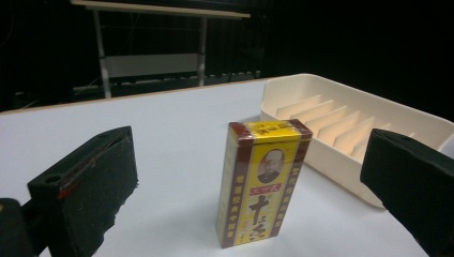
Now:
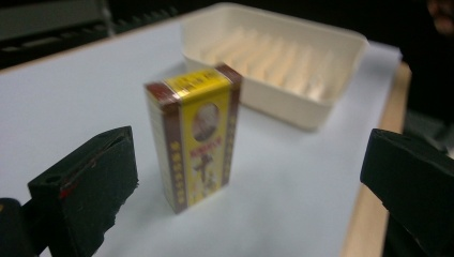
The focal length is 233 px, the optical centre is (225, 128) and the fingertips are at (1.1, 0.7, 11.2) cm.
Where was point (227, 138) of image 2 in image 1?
[286, 188]
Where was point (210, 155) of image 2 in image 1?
[267, 199]
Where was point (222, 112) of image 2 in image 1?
[287, 162]
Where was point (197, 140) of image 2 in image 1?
[259, 180]
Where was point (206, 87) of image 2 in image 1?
[278, 134]
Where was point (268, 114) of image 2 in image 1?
[332, 179]
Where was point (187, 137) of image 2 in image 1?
[252, 174]
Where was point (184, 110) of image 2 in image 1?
[255, 149]
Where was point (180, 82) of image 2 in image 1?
[257, 126]
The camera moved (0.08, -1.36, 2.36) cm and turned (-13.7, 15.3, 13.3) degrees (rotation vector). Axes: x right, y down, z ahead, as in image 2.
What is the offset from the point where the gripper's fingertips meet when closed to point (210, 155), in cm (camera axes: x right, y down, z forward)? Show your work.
Same point in image 1: (267, 199)
Lens distortion: small
Corrected for the turn = (267, 199) rotated by (13.7, -15.3, -13.3) degrees = (212, 137)
Shift in y = 137 - 155 = -18 px
Pixels from centre = 137 - 128 = 9 px
Depth = (focal length * move down - pixels from centre * move ahead) / shift = (233 * (-1.36) - 9 * 2.36) / (-18) = (-316.88 - 21.24) / (-18) = -338.12 / (-18) = 18.8 cm
Right of the camera = (x - centre x) * depth / focal length = (210 - 225) * 18.8 / 233 = -1.2 cm
Down from the camera = (y - centre y) * depth / focal length = (155 - 128) * 18.8 / 233 = 2.2 cm
Offset = (right, down, depth) - fingertips = (-1.2, 2.2, 18.8) - (1.1, 0.7, 11.2) = (-2.3, 1.5, 7.6) cm
Between the fingers? no
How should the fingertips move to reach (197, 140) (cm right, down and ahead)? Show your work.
Same point in image 1: (259, 180)
Lens distortion: small
Corrected for the turn = (259, 180) rotated by (13.7, -15.3, -13.3) degrees = (201, 122)
Shift in y = 122 - 140 = -18 px
Pixels from centre = 122 - 128 = -6 px
Depth = (focal length * move down - pixels from centre * move ahead) / shift = (233 * (-1.36) - (-6) * 2.36) / (-18) = (-316.88 - (-14.16)) / (-18) = -302.72 / (-18) = 16.8 cm
Right of the camera = (x - centre x) * depth / focal length = (197 - 225) * 16.8 / 233 = -2.0 cm
Down from the camera = (y - centre y) * depth / focal length = (140 - 128) * 16.8 / 233 = 0.9 cm
Offset = (right, down, depth) - fingertips = (-2.0, 0.9, 16.8) - (1.1, 0.7, 11.2) = (-3.1, 0.2, 5.6) cm
Between the fingers? no
